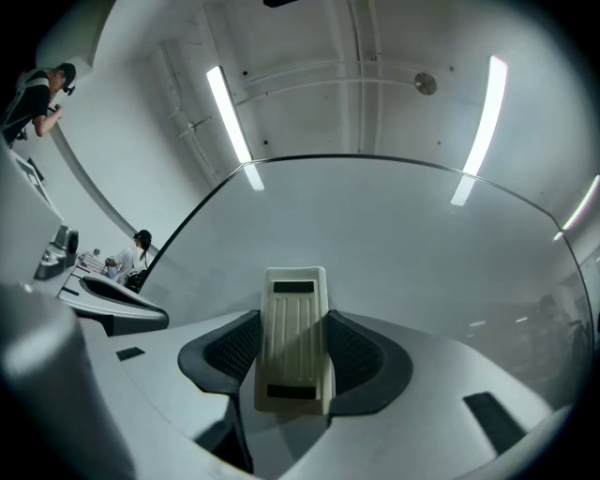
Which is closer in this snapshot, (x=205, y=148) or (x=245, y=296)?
(x=245, y=296)

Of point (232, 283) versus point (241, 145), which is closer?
point (232, 283)

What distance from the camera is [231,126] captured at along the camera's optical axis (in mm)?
1176

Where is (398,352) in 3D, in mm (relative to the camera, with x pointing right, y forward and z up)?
(42, 43, -48)

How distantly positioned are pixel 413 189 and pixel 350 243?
0.564 ft

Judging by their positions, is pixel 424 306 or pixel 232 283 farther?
pixel 232 283

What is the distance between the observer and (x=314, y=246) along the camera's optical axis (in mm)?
179

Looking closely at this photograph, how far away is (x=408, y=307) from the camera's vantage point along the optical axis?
112mm

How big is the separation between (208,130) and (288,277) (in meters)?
2.56

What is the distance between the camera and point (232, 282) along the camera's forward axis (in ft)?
0.55

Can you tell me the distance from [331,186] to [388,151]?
198.9 cm

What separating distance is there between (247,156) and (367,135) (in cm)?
142.3

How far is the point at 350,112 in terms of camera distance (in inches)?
48.23

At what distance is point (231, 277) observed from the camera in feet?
0.57

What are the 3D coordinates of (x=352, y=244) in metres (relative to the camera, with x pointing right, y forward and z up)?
(0.065, 0.170, -0.006)

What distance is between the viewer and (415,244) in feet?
0.49

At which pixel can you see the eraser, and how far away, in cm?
(294, 338), 8.9 cm

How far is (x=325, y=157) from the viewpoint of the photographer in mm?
320
